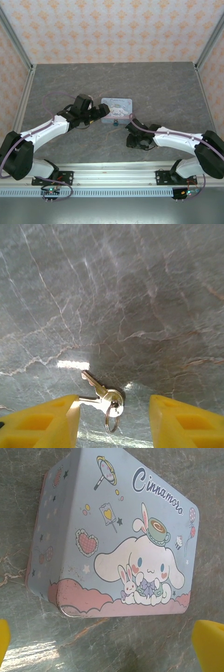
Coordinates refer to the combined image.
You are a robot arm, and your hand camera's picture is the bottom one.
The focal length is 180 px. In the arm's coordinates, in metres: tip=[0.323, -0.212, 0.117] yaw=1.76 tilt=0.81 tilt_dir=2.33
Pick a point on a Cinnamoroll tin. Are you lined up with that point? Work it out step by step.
Cinnamoroll tin: at (91, 504)
Going straight down, the gripper lands at: (69, 613)
Error right in the image ≈ 0.018 m
Error up in the image ≈ 0.071 m
Image right, in the arm's axes = (cos(yaw), sin(yaw)) = (cos(1.76), sin(1.76)) = (-0.188, 0.982)
Image up, in the arm's axes = (-sin(yaw), cos(yaw)) = (-0.982, -0.188)
Move = error right × image right + error up × image up = 0.018 × (-0.188, 0.982) + 0.071 × (-0.982, -0.188) = (-0.073, 0.004) m
New position = tip + move = (0.323, -0.212) + (-0.073, 0.004) = (0.250, -0.208) m
Length of the move = √((-0.073)² + 0.004²) = 0.073 m
Lined up (within 0.02 m)? 0.073 ≥ 0.02, so no
